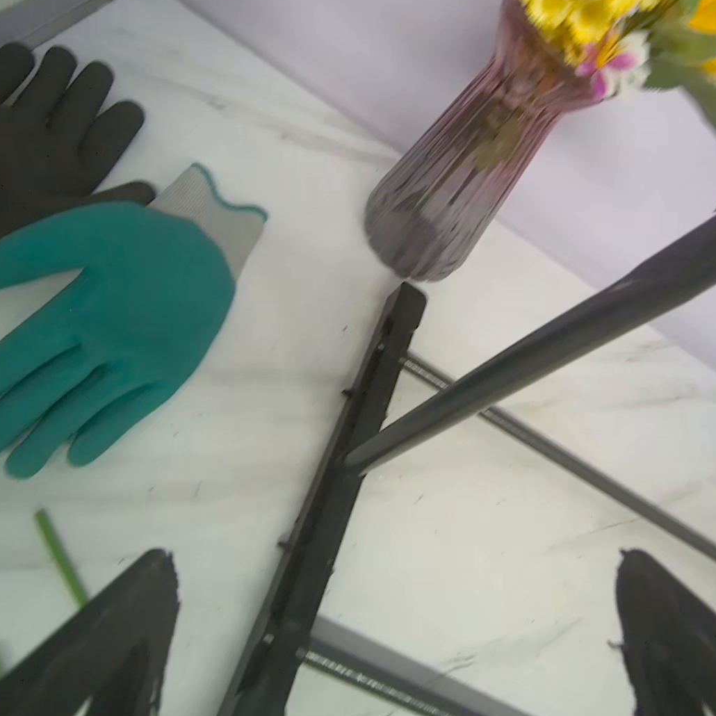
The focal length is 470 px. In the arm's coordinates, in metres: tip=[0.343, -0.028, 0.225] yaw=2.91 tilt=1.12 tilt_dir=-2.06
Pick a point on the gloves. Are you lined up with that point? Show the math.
Gloves: pixel (90, 312)
Where the gripper would land if lowered straight down: (218, 618)
Gap right in the image ≈ -0.104 m
Gap up in the image ≈ 0.140 m
Image right, in the arm's axes = (cos(yaw), sin(yaw)) = (cos(2.91), sin(2.91)) = (-0.973, 0.230)
Image up, in the arm's axes = (-sin(yaw), cos(yaw)) = (-0.230, -0.973)
Move = gap right × image right + gap up × image up = -0.104 × (-0.973, 0.230) + 0.140 × (-0.230, -0.973) = (0.069, -0.160) m
Goal = tip + move = (0.343, -0.028) + (0.069, -0.160) = (0.412, -0.188) m
Distance to move = √(0.069² + (-0.160)²) = 0.174 m
Lined up (within 0.02 m)? 0.174 ≥ 0.02, so no
